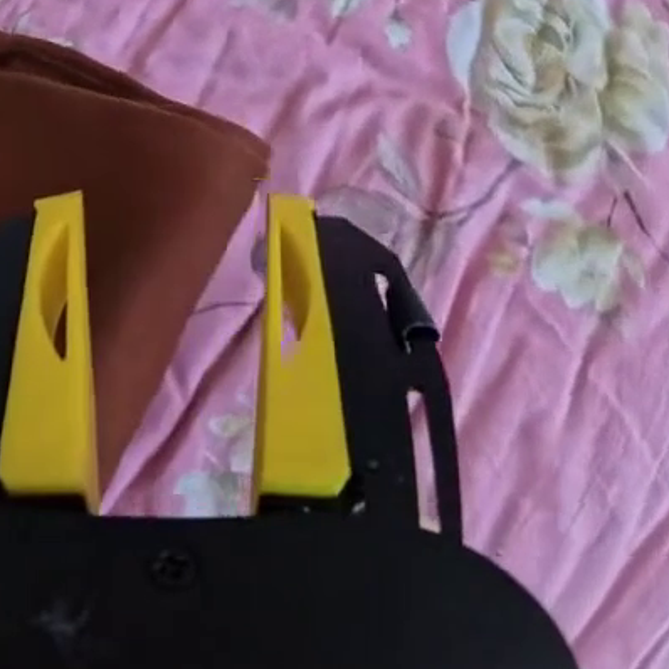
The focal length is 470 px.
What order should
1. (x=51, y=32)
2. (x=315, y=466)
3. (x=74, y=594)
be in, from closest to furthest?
(x=74, y=594)
(x=315, y=466)
(x=51, y=32)

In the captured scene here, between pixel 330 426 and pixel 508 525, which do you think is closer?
pixel 330 426

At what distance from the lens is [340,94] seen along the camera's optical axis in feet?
0.964

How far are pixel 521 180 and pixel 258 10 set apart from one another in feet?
0.734

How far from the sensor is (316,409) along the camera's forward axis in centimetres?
7.7

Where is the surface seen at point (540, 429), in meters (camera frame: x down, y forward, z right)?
(0.062, 0.289, 0.127)

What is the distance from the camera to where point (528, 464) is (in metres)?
0.288

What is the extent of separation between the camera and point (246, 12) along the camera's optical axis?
0.288 metres

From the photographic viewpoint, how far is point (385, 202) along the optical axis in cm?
28.9

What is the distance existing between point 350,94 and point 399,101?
0.034 m

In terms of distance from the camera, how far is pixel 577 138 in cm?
29.7

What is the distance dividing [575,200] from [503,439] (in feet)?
0.502

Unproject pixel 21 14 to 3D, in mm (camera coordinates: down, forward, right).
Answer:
(-259, 262, -249)

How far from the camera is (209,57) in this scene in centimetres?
28.5

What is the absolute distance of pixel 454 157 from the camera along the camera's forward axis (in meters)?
0.291

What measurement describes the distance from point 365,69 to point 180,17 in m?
0.146

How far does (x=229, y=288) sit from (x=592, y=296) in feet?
0.753

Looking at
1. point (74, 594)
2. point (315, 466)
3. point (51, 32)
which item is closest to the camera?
point (74, 594)

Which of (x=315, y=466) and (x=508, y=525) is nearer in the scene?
(x=315, y=466)

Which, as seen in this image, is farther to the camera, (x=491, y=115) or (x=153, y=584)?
(x=491, y=115)

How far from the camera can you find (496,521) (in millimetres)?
289

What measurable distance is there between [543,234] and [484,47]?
14.2 cm

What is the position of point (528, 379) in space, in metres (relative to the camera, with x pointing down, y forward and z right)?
(0.031, 0.289, 0.119)
